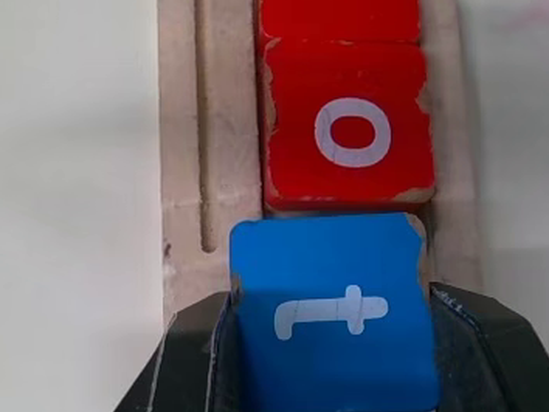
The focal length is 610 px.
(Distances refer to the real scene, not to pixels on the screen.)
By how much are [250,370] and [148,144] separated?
66mm

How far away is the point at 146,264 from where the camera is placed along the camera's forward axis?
131 millimetres

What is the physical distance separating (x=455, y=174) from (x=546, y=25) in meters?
0.05

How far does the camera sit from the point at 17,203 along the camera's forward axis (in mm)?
133

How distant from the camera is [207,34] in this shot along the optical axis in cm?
13.4

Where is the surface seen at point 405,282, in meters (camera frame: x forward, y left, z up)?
(0.094, -0.020, -0.012)

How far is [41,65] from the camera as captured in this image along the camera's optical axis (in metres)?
0.14

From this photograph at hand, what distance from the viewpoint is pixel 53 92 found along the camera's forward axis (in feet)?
0.46

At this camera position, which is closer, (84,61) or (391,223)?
(391,223)

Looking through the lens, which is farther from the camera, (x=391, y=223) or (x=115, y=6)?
(x=115, y=6)

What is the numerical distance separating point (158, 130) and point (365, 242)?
0.06 meters

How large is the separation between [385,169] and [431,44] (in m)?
0.04

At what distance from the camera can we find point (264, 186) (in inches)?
4.71

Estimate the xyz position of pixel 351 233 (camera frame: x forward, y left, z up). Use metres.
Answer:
(0.097, -0.012, -0.004)

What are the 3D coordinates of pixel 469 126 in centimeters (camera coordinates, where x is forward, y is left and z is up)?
(14.2, -4.5, 1.8)

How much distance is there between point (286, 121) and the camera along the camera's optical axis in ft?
0.37

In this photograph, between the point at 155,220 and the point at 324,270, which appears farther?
the point at 155,220

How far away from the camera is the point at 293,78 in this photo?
0.12 m

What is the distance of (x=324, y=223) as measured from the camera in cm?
9.8

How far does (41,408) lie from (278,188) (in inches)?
2.66
